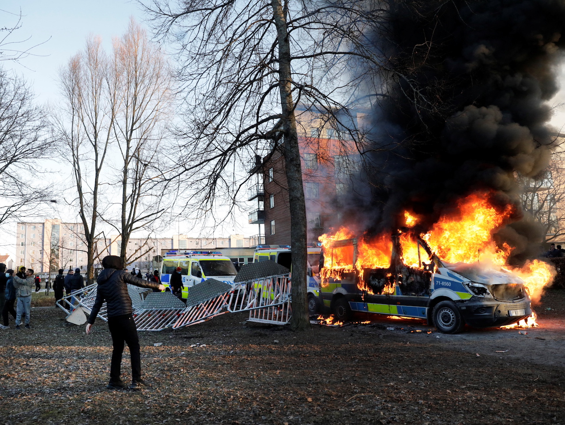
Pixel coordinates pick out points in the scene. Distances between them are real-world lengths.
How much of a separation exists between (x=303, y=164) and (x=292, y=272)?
9.36m

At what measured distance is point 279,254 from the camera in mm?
17141

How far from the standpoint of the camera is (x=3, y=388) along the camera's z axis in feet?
18.0

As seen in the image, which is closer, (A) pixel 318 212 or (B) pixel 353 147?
(B) pixel 353 147

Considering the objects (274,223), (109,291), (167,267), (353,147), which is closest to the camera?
(109,291)

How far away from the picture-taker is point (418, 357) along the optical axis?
6.85 m

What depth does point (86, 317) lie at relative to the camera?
14.2m

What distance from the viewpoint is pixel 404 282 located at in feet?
33.2

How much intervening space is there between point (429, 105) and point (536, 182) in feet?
28.8

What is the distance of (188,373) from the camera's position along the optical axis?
20.2 feet

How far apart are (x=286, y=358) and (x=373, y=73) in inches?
272

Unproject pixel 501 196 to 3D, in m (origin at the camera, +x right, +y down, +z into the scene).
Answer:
(5.47, -0.40, 10.73)

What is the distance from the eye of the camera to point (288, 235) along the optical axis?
102 ft

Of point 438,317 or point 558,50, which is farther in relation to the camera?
point 558,50

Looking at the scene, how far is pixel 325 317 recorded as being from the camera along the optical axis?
12812 mm

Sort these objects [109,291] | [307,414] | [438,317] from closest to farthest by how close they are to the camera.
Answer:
[307,414] < [109,291] < [438,317]

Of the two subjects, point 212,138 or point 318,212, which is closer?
point 212,138

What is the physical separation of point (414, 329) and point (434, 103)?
201 inches

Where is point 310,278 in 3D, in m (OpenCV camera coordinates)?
(0.89, 2.06, 13.41)

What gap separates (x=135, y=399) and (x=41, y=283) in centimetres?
5716

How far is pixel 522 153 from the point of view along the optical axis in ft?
36.1

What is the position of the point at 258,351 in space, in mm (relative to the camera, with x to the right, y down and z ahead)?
(-441, 2503, 7719)

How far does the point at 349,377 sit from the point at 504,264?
7.45 meters
